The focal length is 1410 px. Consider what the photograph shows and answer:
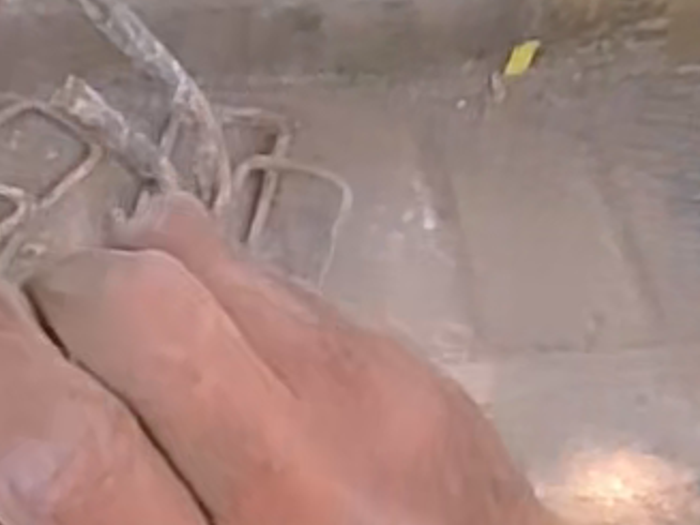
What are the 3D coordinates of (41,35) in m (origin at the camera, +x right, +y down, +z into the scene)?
(-0.188, -0.138, 0.845)

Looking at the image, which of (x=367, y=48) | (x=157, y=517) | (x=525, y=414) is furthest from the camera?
(x=367, y=48)

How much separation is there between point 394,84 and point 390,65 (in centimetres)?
2.3

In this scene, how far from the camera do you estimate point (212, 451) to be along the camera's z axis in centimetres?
20.7

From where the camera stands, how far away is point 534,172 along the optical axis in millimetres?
895

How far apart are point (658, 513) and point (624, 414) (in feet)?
0.192

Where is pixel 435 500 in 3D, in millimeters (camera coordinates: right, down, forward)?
(13, 36, 222)

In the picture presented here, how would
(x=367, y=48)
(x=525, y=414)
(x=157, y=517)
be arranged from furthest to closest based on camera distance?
1. (x=367, y=48)
2. (x=525, y=414)
3. (x=157, y=517)

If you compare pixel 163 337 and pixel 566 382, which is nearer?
pixel 163 337

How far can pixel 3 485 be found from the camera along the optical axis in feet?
0.661

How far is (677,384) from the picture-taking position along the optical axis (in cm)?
80.3

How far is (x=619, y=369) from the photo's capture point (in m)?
0.809

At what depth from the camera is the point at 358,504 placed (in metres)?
0.214

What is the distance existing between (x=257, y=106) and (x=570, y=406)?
0.270 meters

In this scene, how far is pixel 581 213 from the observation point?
0.881m

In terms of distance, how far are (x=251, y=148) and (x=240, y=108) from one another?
1.13 inches

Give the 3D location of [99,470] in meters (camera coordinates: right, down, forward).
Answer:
(-0.035, 0.029, 0.199)

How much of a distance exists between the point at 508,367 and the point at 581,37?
23.6 centimetres

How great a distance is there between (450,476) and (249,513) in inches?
1.41

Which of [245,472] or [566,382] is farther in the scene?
[566,382]

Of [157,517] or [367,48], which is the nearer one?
[157,517]

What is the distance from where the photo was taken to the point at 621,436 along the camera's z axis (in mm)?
784

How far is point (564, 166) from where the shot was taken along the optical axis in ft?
2.953
